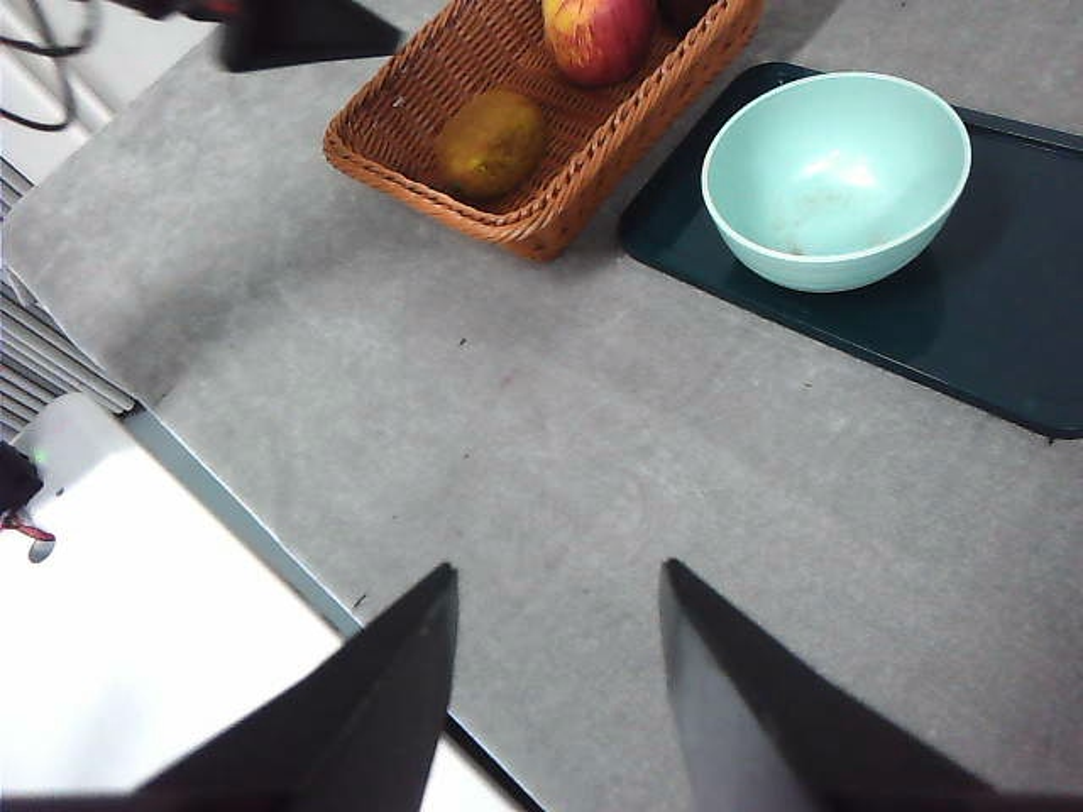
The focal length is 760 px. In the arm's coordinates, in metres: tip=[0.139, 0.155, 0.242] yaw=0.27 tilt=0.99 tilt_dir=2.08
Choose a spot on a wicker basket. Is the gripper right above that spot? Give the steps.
Wicker basket: pixel (493, 93)
Spot straight below the gripper: (744, 778)
Error right in the image ≈ -0.094 m
Error up in the image ≈ 0.368 m
Image right, in the arm's axes = (cos(yaw), sin(yaw)) = (cos(0.27), sin(0.27)) = (0.964, 0.267)
Image up, in the arm's axes = (-sin(yaw), cos(yaw)) = (-0.267, 0.964)
Move = error right × image right + error up × image up = -0.094 × (0.964, 0.267) + 0.368 × (-0.267, 0.964) = (-0.189, 0.330) m
Goal = tip + move = (0.139, 0.155) + (-0.189, 0.330) = (-0.050, 0.485) m
Distance to move = √((-0.189)² + 0.330²) = 0.380 m
Lined up (within 0.02 m)? 0.380 ≥ 0.02, so no
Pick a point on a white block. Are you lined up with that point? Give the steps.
White block: pixel (154, 643)
Spot straight below the gripper: (744, 778)
Error right in the image ≈ -0.301 m
Error up in the image ≈ 0.073 m
Image right, in the arm's axes = (cos(yaw), sin(yaw)) = (cos(0.27), sin(0.27)) = (0.964, 0.267)
Image up, in the arm's axes = (-sin(yaw), cos(yaw)) = (-0.267, 0.964)
Move = error right × image right + error up × image up = -0.301 × (0.964, 0.267) + 0.073 × (-0.267, 0.964) = (-0.310, -0.010) m
Goal = tip + move = (0.139, 0.155) + (-0.310, -0.010) = (-0.171, 0.145) m
Distance to move = √((-0.310)² + (-0.010)²) = 0.310 m
Lined up (within 0.02 m)? 0.310 ≥ 0.02, so no
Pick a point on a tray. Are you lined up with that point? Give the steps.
Tray: pixel (1016, 288)
Spot straight below the gripper: (744, 778)
Error right in the image ≈ 0.153 m
Error up in the image ≈ 0.206 m
Image right, in the arm's axes = (cos(yaw), sin(yaw)) = (cos(0.27), sin(0.27)) = (0.964, 0.267)
Image up, in the arm's axes = (-sin(yaw), cos(yaw)) = (-0.267, 0.964)
Move = error right × image right + error up × image up = 0.153 × (0.964, 0.267) + 0.206 × (-0.267, 0.964) = (0.092, 0.239) m
Goal = tip + move = (0.139, 0.155) + (0.092, 0.239) = (0.231, 0.394) m
Distance to move = √(0.092² + 0.239²) = 0.256 m
Lined up (within 0.02 m)? 0.256 ≥ 0.02, so no
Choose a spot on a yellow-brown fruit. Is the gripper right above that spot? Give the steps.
Yellow-brown fruit: pixel (493, 142)
Spot straight below the gripper: (744, 778)
Error right in the image ≈ -0.096 m
Error up in the image ≈ 0.336 m
Image right, in the arm's axes = (cos(yaw), sin(yaw)) = (cos(0.27), sin(0.27)) = (0.964, 0.267)
Image up, in the arm's axes = (-sin(yaw), cos(yaw)) = (-0.267, 0.964)
Move = error right × image right + error up × image up = -0.096 × (0.964, 0.267) + 0.336 × (-0.267, 0.964) = (-0.182, 0.298) m
Goal = tip + move = (0.139, 0.155) + (-0.182, 0.298) = (-0.043, 0.453) m
Distance to move = √((-0.182)² + 0.298²) = 0.349 m
Lined up (within 0.02 m)? 0.349 ≥ 0.02, so no
